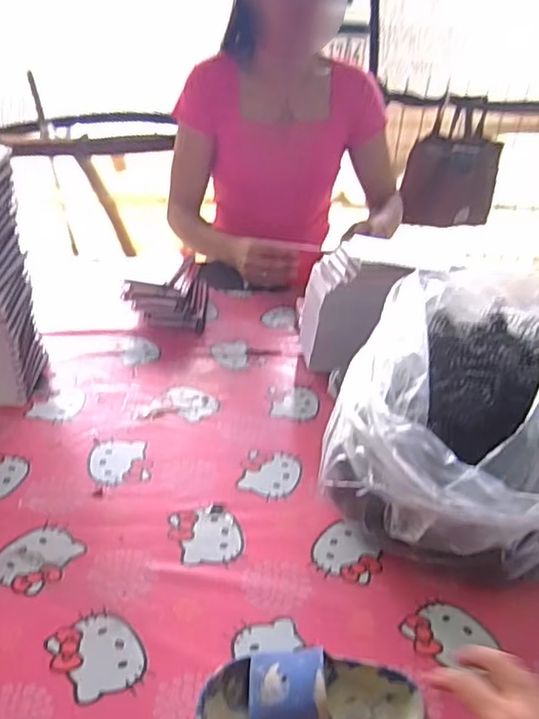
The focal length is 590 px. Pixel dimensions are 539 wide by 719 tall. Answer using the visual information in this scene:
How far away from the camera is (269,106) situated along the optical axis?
1319 millimetres

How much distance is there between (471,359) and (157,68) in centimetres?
135.0

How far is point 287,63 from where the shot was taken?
128.5cm

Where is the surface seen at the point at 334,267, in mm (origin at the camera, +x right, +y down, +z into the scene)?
(90, -122, 873)

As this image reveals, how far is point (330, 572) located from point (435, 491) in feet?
0.465

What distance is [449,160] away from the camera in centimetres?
173.9

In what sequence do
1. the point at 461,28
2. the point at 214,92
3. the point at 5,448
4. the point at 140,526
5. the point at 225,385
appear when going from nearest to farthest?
the point at 140,526
the point at 5,448
the point at 225,385
the point at 214,92
the point at 461,28

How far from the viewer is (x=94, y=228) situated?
5.744ft

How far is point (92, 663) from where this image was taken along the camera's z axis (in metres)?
0.461

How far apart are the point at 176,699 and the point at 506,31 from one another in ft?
6.075

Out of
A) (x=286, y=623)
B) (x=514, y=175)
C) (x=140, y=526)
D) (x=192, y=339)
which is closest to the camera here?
(x=286, y=623)

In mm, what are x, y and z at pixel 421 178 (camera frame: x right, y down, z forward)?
(416, -481, 1774)

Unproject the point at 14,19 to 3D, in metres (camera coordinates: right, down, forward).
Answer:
(-0.620, -0.798, 1.558)

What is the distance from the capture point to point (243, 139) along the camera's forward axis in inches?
52.91

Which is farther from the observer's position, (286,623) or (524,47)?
(524,47)

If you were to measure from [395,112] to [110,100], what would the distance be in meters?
0.765

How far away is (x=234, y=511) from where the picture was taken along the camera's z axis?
25.05 inches

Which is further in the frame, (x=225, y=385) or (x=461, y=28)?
(x=461, y=28)

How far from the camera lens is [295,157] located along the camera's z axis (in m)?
1.374

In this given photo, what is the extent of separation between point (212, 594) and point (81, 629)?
0.408 ft

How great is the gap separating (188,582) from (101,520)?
12.5 cm

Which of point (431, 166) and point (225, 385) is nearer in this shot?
point (225, 385)

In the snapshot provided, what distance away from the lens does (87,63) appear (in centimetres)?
161.2
